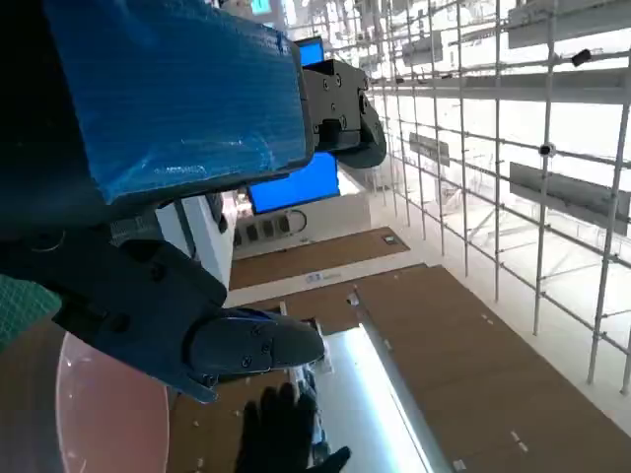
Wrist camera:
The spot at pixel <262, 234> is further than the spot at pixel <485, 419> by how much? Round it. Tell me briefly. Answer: The spot at pixel <262, 234> sits 2.4 m further back.
